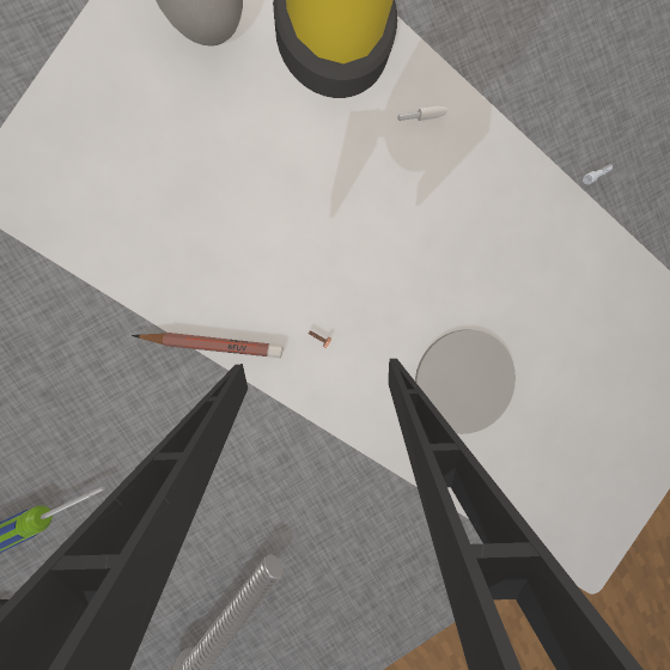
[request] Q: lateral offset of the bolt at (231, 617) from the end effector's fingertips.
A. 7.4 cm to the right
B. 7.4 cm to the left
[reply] B
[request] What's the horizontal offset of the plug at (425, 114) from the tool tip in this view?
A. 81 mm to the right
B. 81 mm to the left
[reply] A
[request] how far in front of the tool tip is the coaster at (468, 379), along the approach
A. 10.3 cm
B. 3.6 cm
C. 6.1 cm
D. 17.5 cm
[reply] A
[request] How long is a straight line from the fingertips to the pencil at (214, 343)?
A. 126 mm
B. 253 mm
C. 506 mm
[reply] A
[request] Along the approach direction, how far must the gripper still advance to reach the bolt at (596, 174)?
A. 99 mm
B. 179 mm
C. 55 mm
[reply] B
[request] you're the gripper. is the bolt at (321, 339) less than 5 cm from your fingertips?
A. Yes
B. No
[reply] B
